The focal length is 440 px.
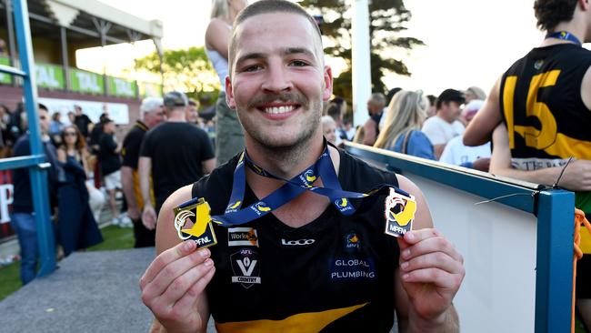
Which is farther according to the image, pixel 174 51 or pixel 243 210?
pixel 174 51

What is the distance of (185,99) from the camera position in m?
4.65

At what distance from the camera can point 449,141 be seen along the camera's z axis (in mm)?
4758

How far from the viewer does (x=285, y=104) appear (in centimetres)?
148

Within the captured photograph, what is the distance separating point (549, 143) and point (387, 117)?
2368 mm

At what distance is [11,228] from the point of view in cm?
686

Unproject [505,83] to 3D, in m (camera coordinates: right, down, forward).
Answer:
(1.08, -0.43, 2.28)

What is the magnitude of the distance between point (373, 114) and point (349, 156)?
209 inches

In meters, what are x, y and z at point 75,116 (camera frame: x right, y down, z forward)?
(-6.04, -1.36, 12.07)

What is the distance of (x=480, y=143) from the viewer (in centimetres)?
260

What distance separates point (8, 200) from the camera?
21.1 ft

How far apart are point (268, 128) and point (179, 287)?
1.94 ft

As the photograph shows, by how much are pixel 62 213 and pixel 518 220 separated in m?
5.00

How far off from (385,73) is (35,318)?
22417 mm

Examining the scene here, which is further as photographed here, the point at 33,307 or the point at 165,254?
the point at 33,307

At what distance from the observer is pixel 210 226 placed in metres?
1.25

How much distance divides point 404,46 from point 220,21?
21147 mm

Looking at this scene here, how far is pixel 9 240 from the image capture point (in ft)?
22.1

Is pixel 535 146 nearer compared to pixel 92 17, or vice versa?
pixel 535 146

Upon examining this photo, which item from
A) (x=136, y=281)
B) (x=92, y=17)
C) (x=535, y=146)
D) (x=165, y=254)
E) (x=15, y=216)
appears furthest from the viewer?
(x=92, y=17)

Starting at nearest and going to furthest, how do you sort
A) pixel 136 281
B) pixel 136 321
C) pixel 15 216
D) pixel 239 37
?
1. pixel 239 37
2. pixel 136 321
3. pixel 136 281
4. pixel 15 216

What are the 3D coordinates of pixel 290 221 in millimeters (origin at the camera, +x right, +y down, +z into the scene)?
(-17, 191, 1530)

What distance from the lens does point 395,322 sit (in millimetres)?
3074
